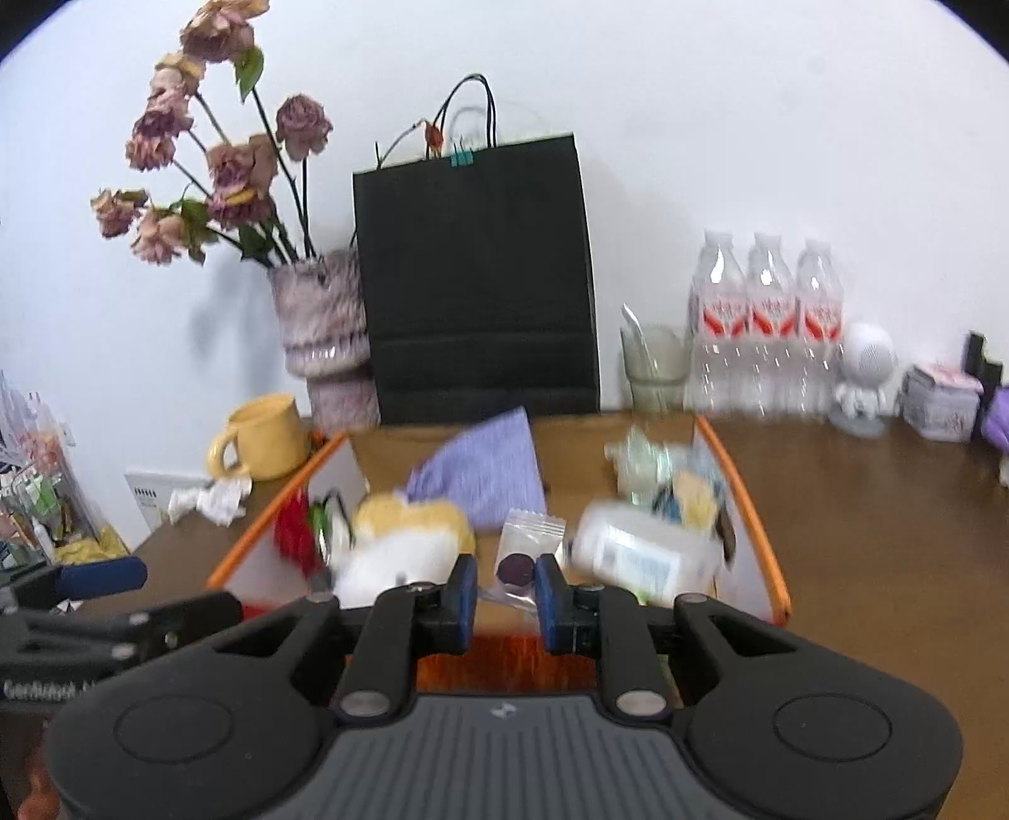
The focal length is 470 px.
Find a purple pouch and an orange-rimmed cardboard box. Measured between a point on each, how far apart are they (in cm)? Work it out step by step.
Purple pouch: pixel (485, 471), depth ≈ 38.7 cm
Orange-rimmed cardboard box: pixel (362, 462), depth ≈ 44.9 cm
Gap across the image ≈ 12.4 cm
Depth gap = 44.9 - 38.7 = 6.2 cm
Total distance = √(gap across the image² + depth gap²) = √(12.4² + 6.2²) = 13.9 cm
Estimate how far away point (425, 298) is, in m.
0.486
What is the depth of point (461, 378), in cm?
51.6
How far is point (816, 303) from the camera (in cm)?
43.1
